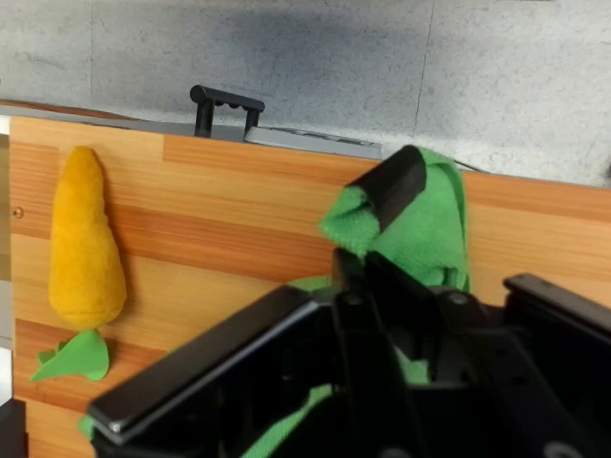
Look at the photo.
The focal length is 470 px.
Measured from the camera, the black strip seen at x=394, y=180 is 17.3 cm away.
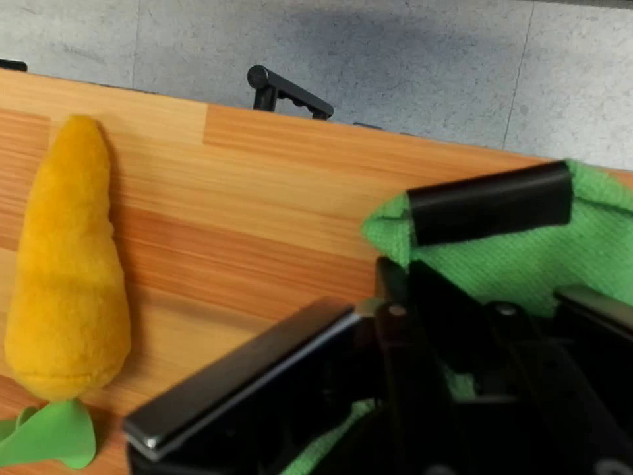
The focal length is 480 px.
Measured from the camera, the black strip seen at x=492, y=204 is 15.8 cm away.
